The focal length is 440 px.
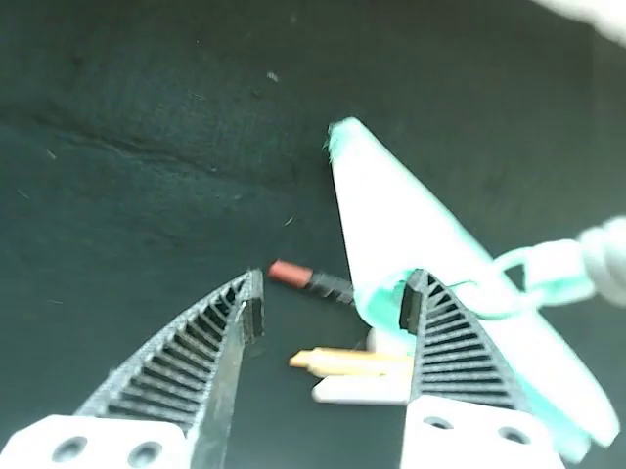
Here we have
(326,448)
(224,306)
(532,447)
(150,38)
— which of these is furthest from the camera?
(150,38)

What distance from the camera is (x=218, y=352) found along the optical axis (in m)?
0.101

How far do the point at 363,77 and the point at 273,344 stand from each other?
0.215 metres

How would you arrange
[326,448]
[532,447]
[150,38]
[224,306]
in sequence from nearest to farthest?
[532,447]
[224,306]
[326,448]
[150,38]

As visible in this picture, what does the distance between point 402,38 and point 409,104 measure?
0.061 meters

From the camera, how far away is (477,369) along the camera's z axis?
0.302 feet

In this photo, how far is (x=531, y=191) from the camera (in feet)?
0.995

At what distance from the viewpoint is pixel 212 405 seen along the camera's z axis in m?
0.091

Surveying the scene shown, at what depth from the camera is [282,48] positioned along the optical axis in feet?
1.270

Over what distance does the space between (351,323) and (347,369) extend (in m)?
0.029

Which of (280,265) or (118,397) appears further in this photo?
(280,265)

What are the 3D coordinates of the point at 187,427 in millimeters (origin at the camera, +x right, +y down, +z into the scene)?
(-21, 36, 81)

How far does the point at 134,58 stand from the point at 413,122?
27.9cm

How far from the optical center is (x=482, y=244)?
0.298m

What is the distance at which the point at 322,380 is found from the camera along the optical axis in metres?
0.291

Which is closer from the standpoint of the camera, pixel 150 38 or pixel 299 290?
pixel 299 290

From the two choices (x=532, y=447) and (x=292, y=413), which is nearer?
(x=532, y=447)

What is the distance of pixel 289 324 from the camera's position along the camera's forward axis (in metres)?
0.306

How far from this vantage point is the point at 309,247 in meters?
0.317

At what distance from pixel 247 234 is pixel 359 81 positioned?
149 millimetres

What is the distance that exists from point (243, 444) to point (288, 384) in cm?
4.9

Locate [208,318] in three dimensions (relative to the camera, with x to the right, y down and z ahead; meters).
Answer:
(-0.024, 0.023, 0.113)

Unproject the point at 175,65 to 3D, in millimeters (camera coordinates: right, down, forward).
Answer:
(-119, -153, 418)
